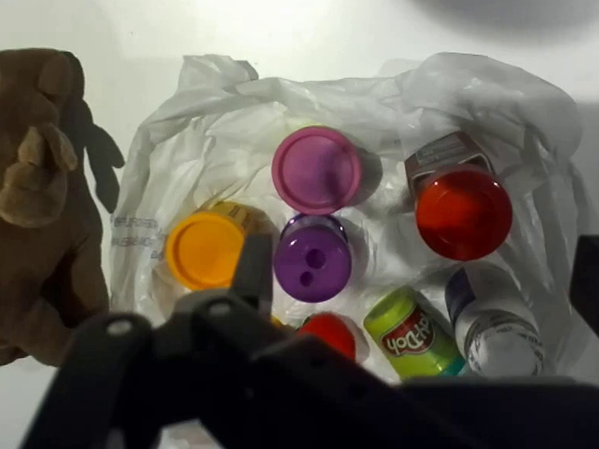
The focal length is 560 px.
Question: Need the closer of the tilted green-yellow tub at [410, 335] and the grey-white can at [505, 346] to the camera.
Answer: the grey-white can

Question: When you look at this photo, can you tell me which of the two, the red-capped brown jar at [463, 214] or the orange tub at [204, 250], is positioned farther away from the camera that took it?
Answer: the orange tub

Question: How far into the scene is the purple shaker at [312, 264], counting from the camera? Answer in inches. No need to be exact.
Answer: approx. 13 inches

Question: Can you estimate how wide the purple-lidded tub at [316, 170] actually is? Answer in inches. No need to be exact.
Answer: approx. 2 inches

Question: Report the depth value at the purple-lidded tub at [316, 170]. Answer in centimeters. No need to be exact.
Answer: approx. 32 centimeters

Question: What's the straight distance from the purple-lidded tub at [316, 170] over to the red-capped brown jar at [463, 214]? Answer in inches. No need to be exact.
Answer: approx. 4 inches

